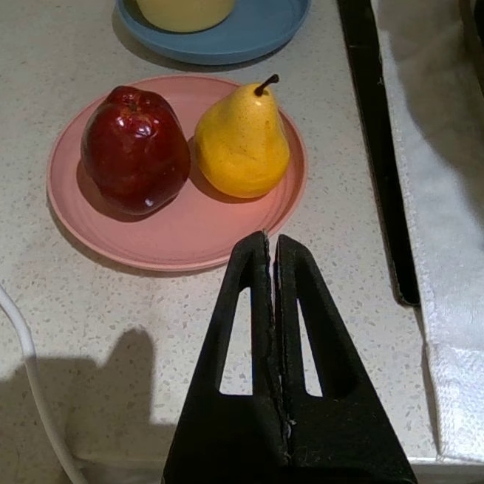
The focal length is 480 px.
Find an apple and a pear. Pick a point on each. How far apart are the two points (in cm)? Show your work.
Apple: at (137, 154), depth ≈ 30.5 cm
Pear: at (242, 148), depth ≈ 32.2 cm
Gap in the image plane ≈ 6.8 cm
Depth gap = 32.2 − 30.5 = 1.7 cm
Distance = √(gap in the image plane² + depth gap²) = √(6.8² + 1.7²) = 7.0 cm
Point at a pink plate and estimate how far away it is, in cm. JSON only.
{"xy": [182, 239], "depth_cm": 34.1}
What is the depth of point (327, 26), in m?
0.471
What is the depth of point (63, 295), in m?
0.320
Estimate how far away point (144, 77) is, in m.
0.431
